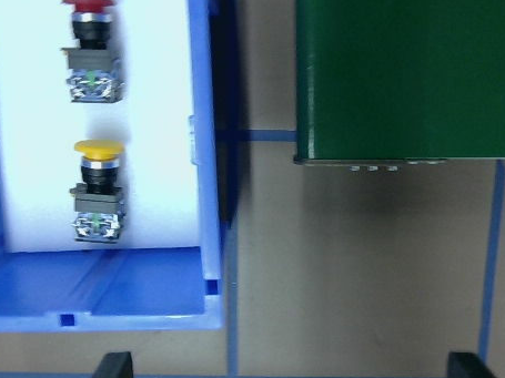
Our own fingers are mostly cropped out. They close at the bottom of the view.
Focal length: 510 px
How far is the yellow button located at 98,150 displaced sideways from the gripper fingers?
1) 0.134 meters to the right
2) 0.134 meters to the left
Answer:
2) 0.134 meters to the left
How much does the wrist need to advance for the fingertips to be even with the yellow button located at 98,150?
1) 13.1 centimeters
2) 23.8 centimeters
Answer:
2) 23.8 centimeters
